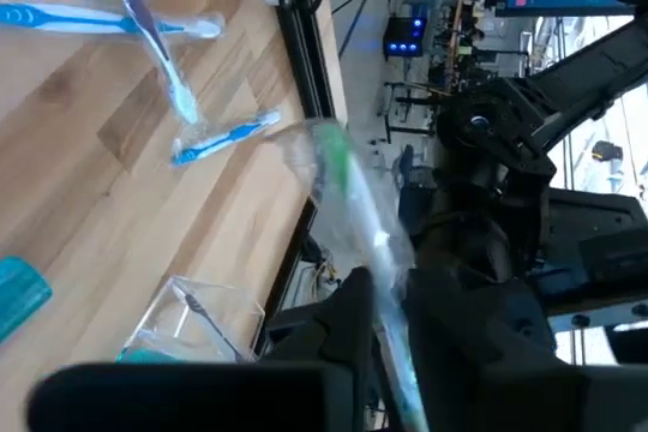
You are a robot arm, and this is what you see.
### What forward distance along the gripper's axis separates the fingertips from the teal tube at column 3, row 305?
Roughly 7.8 cm.

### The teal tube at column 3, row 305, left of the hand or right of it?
Left.

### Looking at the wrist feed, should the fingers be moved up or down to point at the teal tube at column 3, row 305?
Down.

